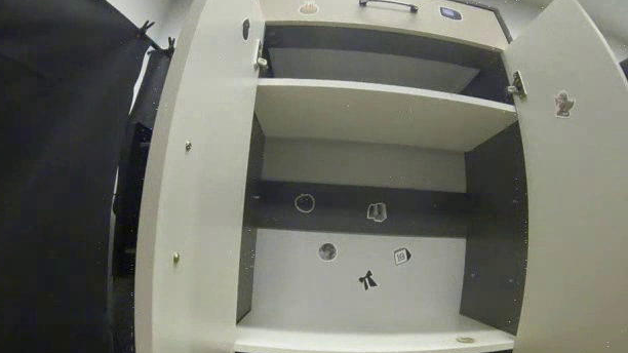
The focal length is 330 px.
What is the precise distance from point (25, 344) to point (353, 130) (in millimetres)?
1000

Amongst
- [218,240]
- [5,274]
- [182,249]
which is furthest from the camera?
[5,274]

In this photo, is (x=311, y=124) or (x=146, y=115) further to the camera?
(x=146, y=115)

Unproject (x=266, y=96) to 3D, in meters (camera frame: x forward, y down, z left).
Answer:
(0.550, -0.158, 0.079)

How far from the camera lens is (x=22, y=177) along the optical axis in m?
0.58

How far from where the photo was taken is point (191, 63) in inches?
9.22

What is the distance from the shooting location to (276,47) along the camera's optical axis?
0.64m

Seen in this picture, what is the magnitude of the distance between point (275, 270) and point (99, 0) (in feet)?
3.77

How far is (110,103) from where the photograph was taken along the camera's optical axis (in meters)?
0.94

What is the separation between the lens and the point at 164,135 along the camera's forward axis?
0.20 m

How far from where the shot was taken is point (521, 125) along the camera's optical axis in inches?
19.24

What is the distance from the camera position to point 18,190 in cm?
56.2

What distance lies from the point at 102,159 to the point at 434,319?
107.6cm

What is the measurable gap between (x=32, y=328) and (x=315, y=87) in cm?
91.9

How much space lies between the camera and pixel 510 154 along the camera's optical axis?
0.54m

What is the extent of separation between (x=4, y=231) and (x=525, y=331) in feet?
3.55

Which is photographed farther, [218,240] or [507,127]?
[507,127]

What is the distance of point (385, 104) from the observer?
0.55m

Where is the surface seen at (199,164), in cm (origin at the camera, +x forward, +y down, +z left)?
(26.8, -1.3, 9.7)

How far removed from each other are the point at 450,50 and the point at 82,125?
3.265 feet

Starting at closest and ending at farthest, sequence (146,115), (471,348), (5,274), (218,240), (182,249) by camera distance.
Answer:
(182,249) → (218,240) → (471,348) → (5,274) → (146,115)

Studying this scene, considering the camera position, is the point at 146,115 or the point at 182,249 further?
the point at 146,115

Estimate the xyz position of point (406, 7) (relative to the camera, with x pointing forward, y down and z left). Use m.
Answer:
(0.566, -0.393, -0.193)
